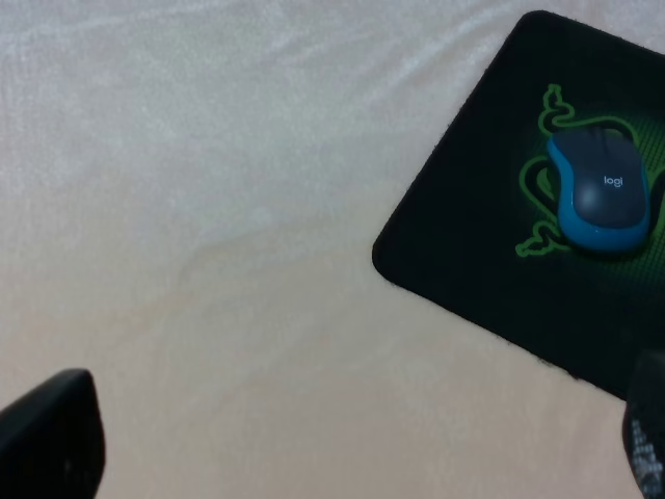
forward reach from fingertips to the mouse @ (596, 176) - 26.0cm
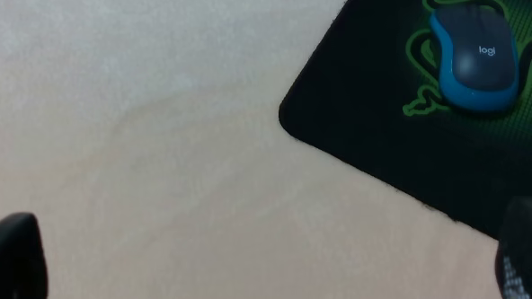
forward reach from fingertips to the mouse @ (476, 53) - 25.6cm
